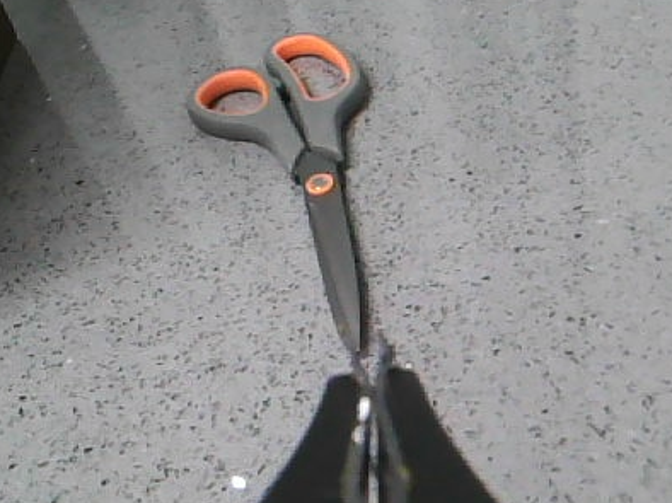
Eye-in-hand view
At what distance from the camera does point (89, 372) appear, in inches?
11.0 inches.
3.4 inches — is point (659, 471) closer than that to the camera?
No.
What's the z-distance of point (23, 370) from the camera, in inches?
11.3 inches.
